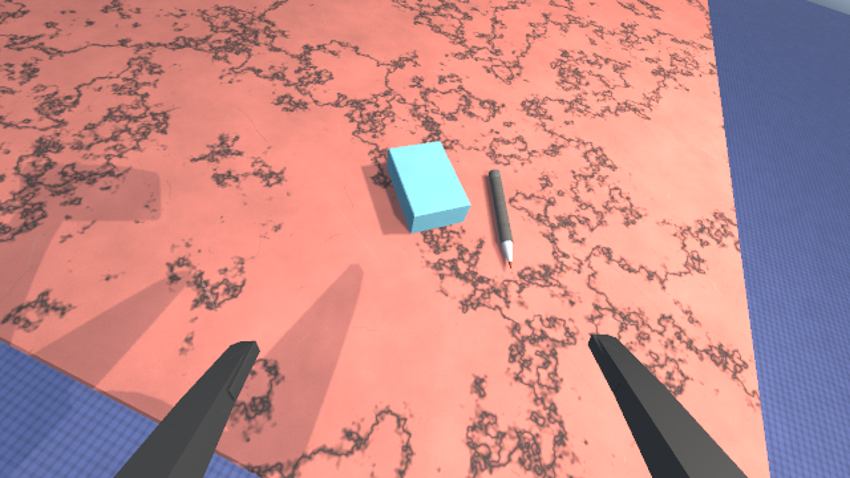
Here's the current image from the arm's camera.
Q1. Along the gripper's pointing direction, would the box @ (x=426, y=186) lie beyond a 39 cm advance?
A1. no

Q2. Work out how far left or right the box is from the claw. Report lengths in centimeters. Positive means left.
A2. -0.4

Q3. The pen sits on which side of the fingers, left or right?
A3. right

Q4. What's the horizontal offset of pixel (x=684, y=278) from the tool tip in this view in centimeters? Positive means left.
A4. -22.4

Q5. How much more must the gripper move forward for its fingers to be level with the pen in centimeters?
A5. 17.7

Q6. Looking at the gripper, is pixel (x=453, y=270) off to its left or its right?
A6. right

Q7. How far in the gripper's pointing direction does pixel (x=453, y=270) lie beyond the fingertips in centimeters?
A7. 13.6

